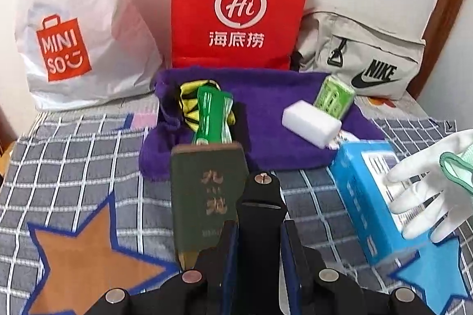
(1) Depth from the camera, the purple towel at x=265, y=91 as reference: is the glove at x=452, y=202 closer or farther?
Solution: Closer
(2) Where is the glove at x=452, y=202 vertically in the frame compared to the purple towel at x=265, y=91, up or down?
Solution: Down
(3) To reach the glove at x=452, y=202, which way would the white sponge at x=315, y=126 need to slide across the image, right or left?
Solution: Right
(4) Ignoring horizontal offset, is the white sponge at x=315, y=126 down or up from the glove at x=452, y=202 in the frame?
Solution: Up
